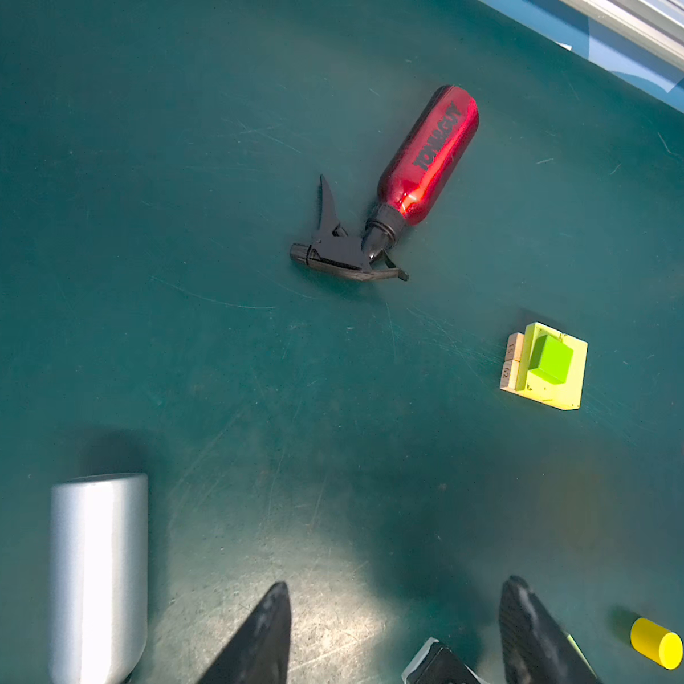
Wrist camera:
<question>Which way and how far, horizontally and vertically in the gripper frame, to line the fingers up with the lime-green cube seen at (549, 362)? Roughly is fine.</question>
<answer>14 centimetres to the right, then 5 centimetres down</answer>
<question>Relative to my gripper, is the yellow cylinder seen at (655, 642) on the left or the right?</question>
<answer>Right</answer>
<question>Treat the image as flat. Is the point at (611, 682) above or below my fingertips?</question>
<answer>Below</answer>
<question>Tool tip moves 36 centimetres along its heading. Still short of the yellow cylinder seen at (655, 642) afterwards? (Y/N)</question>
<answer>N</answer>
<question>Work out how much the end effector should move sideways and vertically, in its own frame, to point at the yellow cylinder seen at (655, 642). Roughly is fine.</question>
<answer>24 centimetres to the right, then 28 centimetres down</answer>
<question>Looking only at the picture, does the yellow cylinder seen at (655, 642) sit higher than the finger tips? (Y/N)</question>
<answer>N</answer>
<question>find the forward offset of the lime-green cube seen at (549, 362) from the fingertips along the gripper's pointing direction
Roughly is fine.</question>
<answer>23 centimetres</answer>
